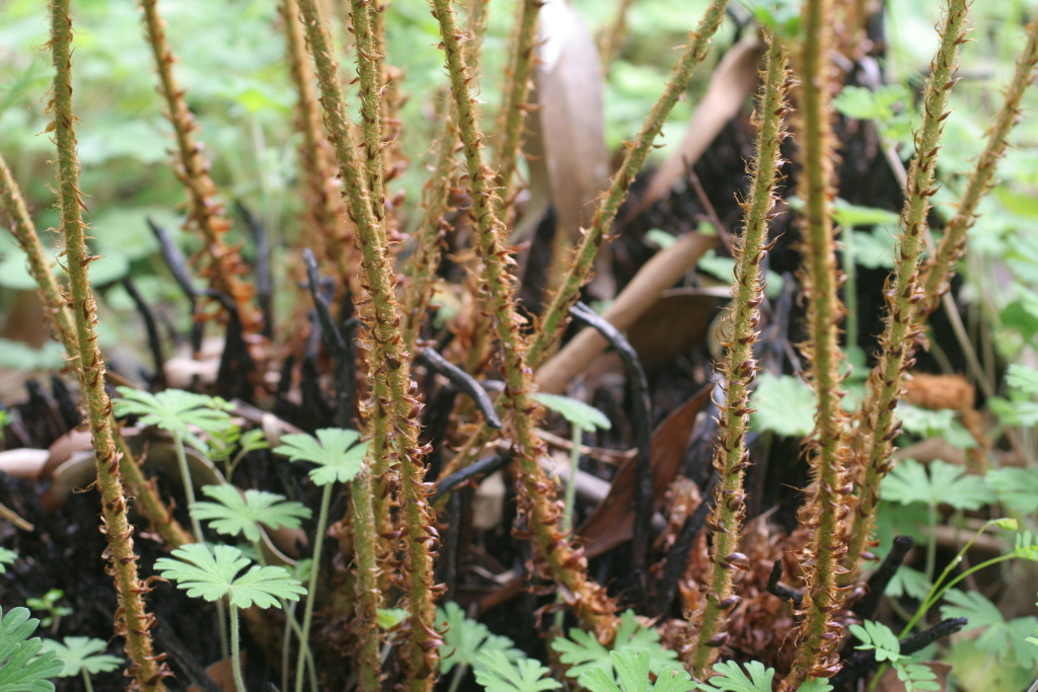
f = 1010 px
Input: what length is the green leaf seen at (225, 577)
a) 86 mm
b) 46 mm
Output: b
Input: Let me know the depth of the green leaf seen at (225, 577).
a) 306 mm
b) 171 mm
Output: a
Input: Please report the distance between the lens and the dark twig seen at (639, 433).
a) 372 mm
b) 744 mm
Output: a
